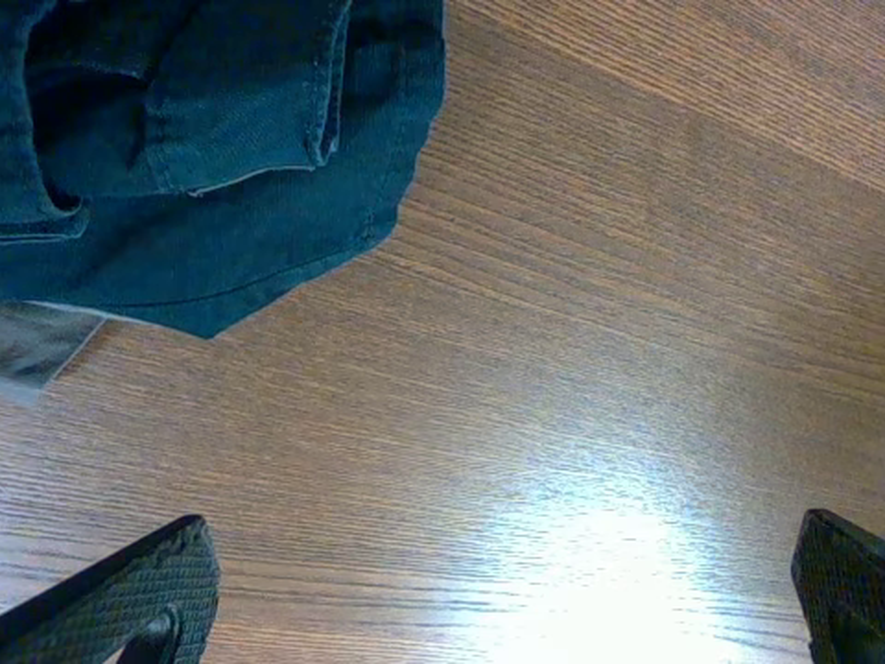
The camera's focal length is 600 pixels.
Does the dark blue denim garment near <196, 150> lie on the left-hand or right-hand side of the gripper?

left

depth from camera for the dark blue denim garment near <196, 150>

0.125 m

